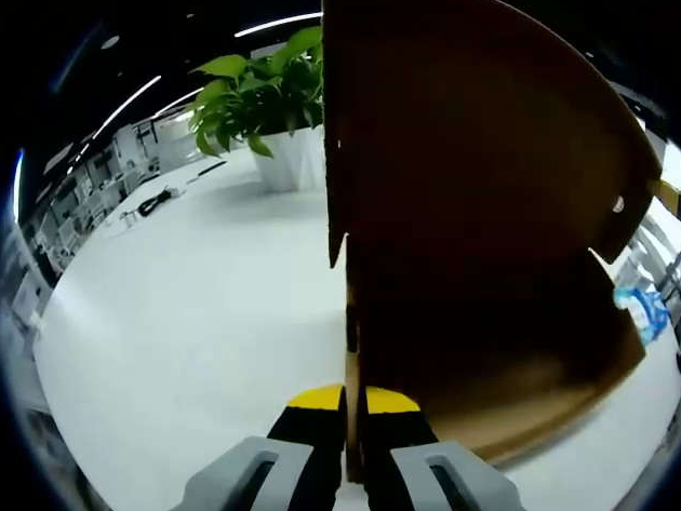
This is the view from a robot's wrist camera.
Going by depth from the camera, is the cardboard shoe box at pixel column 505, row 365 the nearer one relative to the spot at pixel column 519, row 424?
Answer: No
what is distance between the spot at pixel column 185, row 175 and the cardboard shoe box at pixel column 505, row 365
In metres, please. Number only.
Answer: 1.063
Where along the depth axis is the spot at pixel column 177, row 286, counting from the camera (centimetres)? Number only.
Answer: 27.0
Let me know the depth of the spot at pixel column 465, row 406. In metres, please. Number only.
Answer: 0.129
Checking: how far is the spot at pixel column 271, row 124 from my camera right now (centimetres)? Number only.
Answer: 33.5
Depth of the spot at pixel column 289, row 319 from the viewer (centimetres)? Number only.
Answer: 22.3
